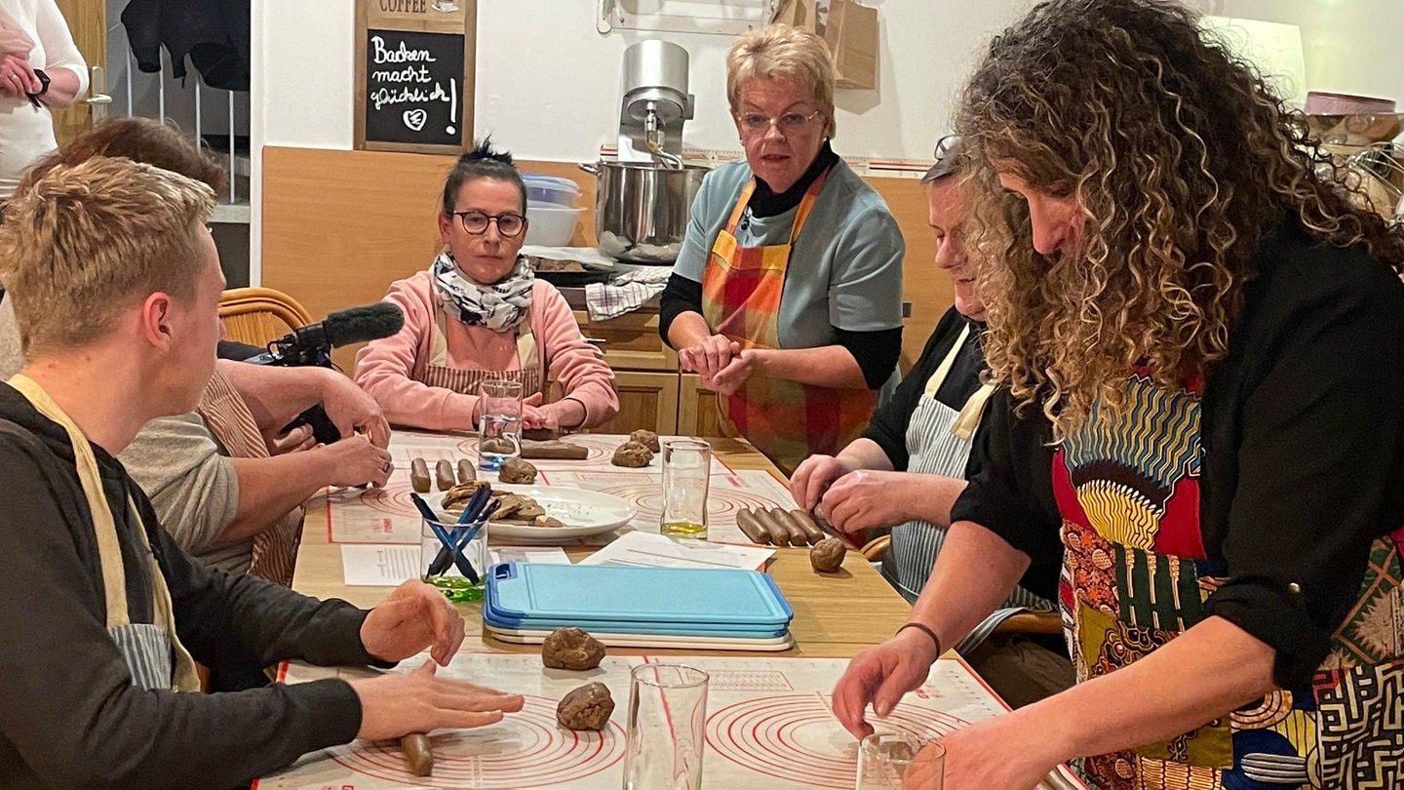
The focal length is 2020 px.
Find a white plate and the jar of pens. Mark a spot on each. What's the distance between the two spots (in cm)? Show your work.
White plate: at (562, 509), depth ≈ 258.8 cm
Jar of pens: at (456, 545), depth ≈ 224.4 cm
Offset in the image plane ≈ 9.5 cm
Depth offset = 258.8 − 224.4 = 34.4 cm
Straight-line distance = √(offset in the image plane² + depth offset²) = √(9.5² + 34.4²) = 35.7 cm
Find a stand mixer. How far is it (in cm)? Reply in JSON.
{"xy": [647, 159], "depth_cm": 428.0}
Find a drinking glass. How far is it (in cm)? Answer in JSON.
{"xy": [664, 727], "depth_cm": 180.6}
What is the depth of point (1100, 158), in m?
1.93
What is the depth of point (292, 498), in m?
2.52
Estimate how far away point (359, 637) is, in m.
2.07
